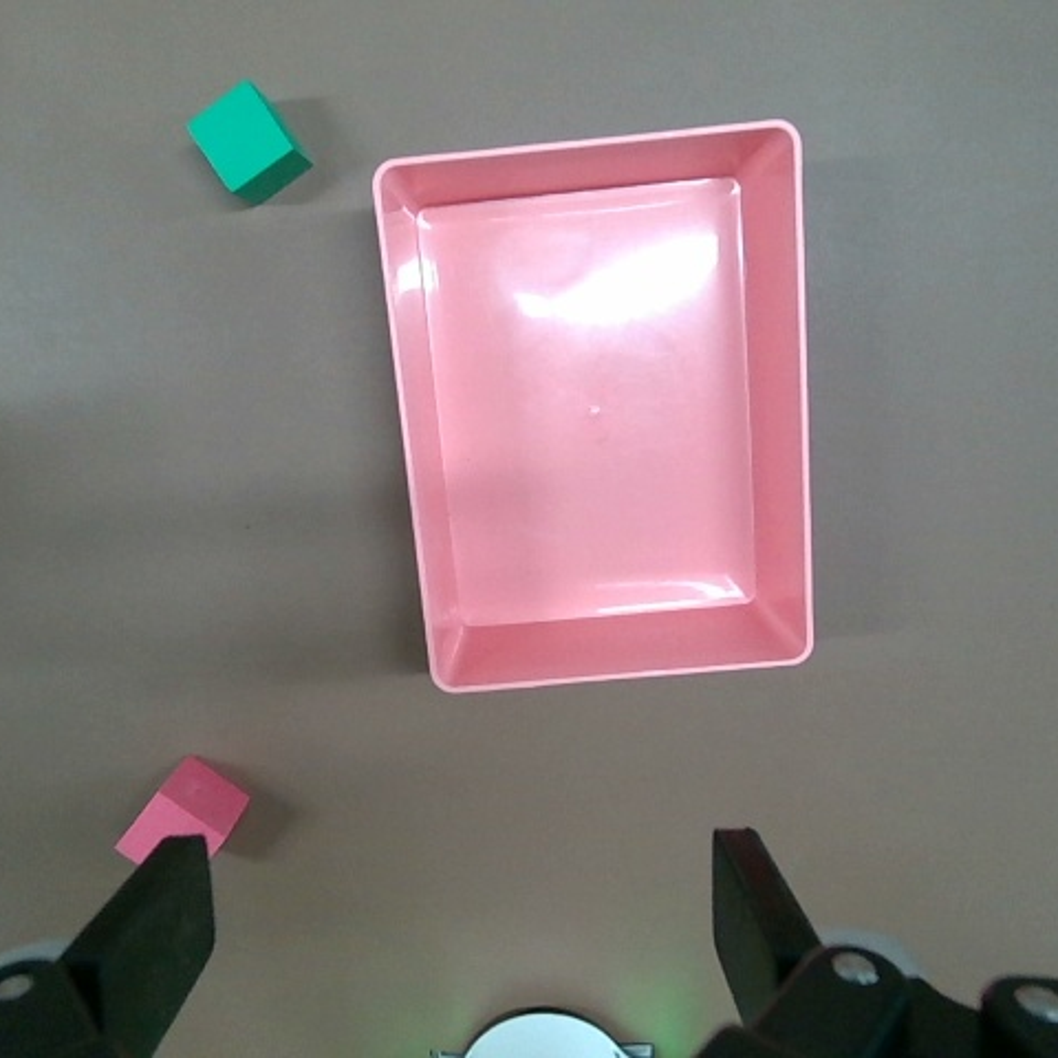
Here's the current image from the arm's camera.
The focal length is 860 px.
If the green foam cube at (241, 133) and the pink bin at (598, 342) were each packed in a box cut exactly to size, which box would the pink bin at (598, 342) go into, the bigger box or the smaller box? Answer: the bigger box
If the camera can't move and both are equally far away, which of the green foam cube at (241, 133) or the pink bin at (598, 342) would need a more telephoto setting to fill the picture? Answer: the green foam cube
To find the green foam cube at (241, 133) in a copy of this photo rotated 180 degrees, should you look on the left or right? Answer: right
